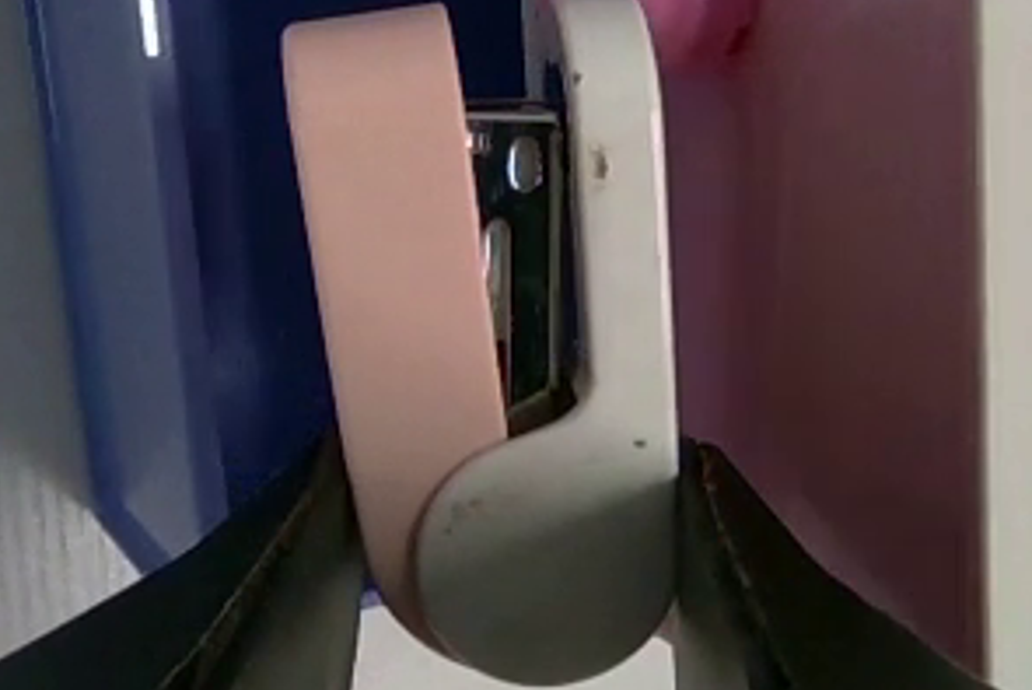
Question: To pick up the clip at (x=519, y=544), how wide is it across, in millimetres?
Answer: About 32 millimetres across.

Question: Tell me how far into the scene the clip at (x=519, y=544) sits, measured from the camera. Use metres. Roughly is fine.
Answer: I'd estimate 0.13 metres.

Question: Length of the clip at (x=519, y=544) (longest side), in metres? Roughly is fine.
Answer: It comes to about 0.06 metres.

